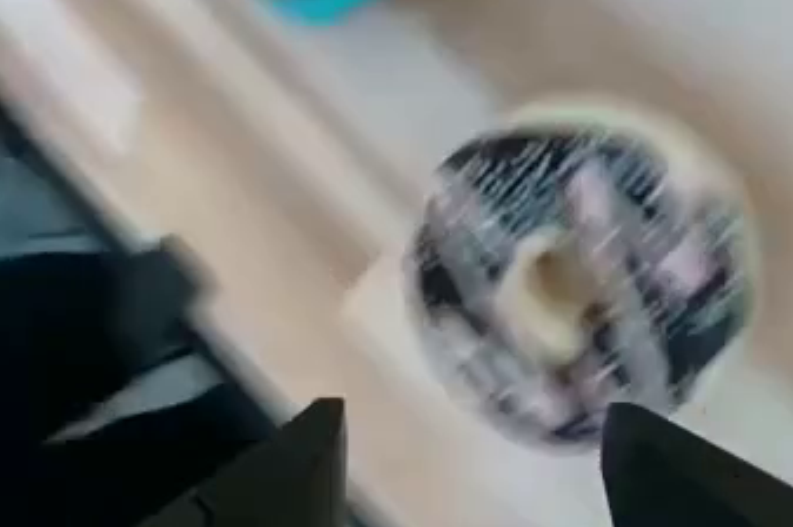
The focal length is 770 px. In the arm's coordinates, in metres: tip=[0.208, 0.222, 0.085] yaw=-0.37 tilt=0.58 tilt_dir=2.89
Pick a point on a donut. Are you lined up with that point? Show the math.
Donut: at (575, 276)
Going straight down, the gripper lands at: (637, 277)
Gap right in the picture ≈ -0.013 m
Gap up in the picture ≈ -0.003 m
Picture right, in the arm's axes = (cos(yaw), sin(yaw)) = (cos(-0.37), sin(-0.37)) = (0.932, -0.362)
Picture up, in the arm's axes = (-sin(yaw), cos(yaw)) = (0.362, 0.932)
Move = gap right × picture right + gap up × picture up = -0.013 × (0.932, -0.362) + (-0.003) × (0.362, 0.932) = (-0.013, 0.002) m
Target = tip + move = (0.208, 0.222) + (-0.013, 0.002) = (0.195, 0.224) m
Length of the move = √((-0.013)² + 0.002²) = 0.013 m
Lined up (within 0.02 m)? 0.013 < 0.02, so yes
